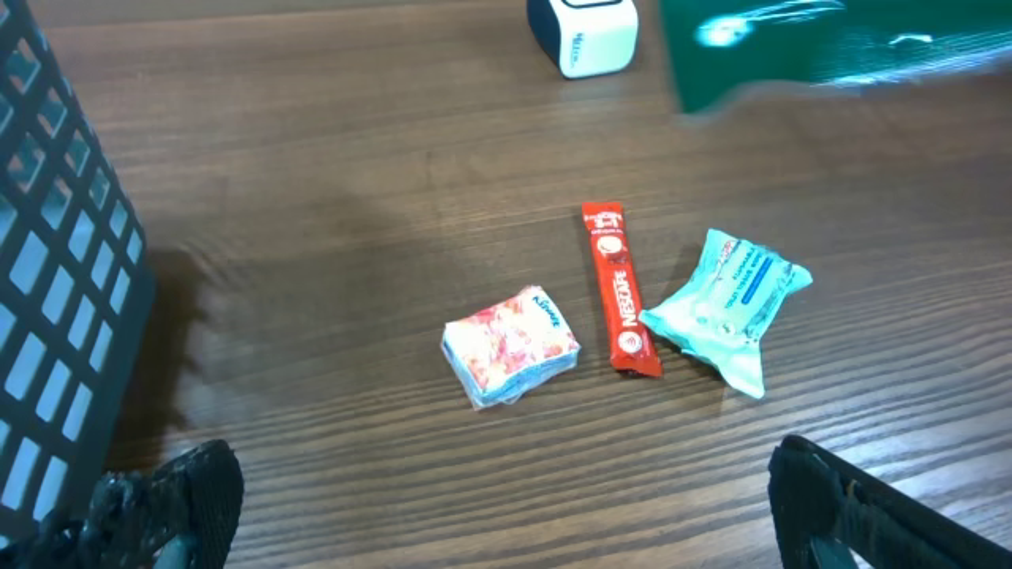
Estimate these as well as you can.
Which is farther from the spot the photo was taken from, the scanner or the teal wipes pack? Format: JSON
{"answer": "scanner"}
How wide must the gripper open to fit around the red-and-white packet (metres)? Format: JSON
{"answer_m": 0.073}
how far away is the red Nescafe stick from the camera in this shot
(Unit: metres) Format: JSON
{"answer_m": 0.353}
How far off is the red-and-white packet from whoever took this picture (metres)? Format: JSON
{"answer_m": 0.303}
